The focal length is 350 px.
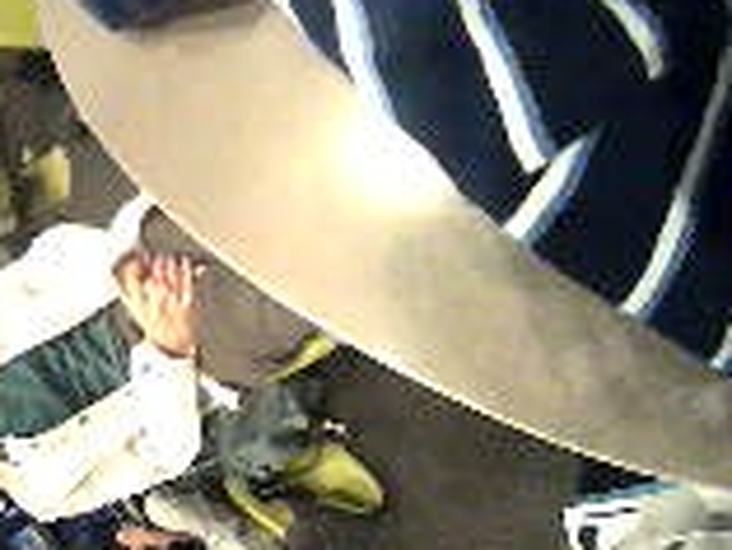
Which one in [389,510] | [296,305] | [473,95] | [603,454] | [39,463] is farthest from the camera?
[389,510]

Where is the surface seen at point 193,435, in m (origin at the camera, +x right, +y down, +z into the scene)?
(-0.291, 0.281, 0.517)

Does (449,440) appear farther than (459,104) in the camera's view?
Yes

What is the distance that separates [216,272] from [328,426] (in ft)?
3.630

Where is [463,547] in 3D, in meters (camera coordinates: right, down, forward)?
(0.440, 1.079, 1.166)

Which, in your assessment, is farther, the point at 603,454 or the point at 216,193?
the point at 216,193

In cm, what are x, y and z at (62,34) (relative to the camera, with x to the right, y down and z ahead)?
(-19.8, -17.5, 15.4)

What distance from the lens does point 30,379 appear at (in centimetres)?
42.4

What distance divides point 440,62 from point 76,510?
889 mm

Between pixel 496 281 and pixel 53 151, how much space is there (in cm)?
300.4

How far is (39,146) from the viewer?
1982 millimetres

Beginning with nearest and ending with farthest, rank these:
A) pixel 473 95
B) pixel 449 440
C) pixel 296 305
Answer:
1. pixel 473 95
2. pixel 296 305
3. pixel 449 440

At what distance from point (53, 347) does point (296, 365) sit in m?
0.457

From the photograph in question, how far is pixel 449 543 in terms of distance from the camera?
3.920 feet

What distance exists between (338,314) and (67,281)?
0.611 meters

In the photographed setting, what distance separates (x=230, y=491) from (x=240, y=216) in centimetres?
121.4

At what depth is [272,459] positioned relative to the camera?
1.016m

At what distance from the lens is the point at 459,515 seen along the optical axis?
113.8 centimetres

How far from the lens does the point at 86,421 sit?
18.27 inches

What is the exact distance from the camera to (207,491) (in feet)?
3.296

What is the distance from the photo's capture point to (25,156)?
7.332ft

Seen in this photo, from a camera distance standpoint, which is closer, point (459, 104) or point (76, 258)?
point (459, 104)

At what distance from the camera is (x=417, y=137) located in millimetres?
76
